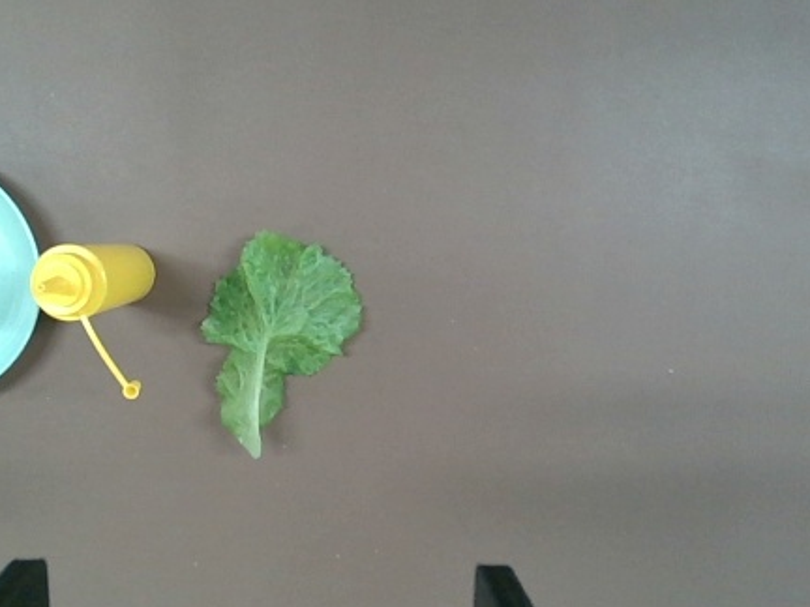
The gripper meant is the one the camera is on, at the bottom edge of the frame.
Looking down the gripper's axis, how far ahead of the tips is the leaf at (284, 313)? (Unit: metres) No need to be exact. 0.41 metres ahead.
